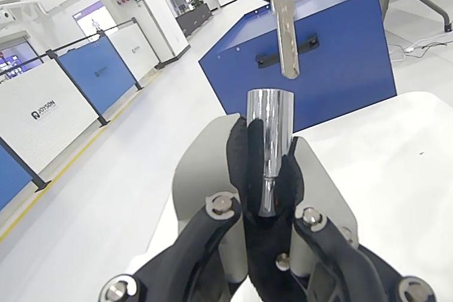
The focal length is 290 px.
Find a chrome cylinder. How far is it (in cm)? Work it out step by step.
Location: (269, 106)
Endpoints: (270, 88), (270, 216)
Size in pixels = 216 - 88 = 128 px
Physical size: about 5.1 cm
Depth = focal length * physical size / size in pixels = 290 * 5.1 / 128 = 11.6 cm
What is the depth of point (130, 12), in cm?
535.3
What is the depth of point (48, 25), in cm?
526.4
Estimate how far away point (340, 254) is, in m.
0.078
